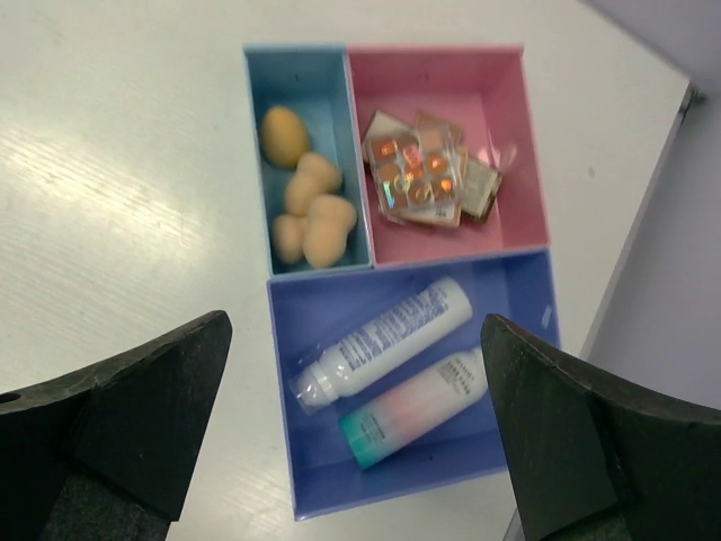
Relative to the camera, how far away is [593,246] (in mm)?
448

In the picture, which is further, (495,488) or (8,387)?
(495,488)

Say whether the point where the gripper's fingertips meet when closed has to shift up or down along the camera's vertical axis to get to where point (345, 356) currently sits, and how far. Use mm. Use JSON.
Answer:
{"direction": "down", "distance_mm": 50}

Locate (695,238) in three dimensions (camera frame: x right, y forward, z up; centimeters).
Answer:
(32.1, 43.2, 2.9)

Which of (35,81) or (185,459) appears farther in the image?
(35,81)

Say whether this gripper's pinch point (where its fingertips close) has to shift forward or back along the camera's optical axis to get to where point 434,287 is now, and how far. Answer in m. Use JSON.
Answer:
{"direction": "forward", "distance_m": 0.216}

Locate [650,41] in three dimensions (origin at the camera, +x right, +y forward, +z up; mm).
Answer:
(302, 471, 244)

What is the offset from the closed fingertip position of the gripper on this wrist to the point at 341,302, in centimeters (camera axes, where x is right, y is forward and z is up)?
(-1.9, 23.9, -1.2)

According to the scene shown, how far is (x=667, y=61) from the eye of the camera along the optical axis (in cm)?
48.3

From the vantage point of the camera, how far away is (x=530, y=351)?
0.107 m

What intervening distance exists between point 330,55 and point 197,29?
0.441 ft

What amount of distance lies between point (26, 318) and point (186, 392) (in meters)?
0.308

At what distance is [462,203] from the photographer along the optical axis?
0.384 meters

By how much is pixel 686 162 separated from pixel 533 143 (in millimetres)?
254

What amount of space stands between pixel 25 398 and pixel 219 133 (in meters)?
0.336

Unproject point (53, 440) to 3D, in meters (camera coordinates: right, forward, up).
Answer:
(-0.050, 0.068, -0.027)

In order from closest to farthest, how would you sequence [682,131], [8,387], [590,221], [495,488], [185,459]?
[185,459], [8,387], [495,488], [590,221], [682,131]

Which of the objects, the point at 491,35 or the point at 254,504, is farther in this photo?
the point at 491,35

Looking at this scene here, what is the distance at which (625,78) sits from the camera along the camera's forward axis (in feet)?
1.537

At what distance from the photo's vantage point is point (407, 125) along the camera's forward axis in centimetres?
38.5

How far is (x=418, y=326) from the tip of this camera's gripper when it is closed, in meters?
0.211

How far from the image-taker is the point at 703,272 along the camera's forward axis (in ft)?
1.333

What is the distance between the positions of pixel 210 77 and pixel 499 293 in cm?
32.1

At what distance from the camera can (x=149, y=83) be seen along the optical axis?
36.5 centimetres

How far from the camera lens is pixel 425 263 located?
331 millimetres

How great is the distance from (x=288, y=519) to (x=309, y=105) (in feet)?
1.167

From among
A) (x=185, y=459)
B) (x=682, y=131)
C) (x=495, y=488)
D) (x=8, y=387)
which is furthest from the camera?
(x=682, y=131)
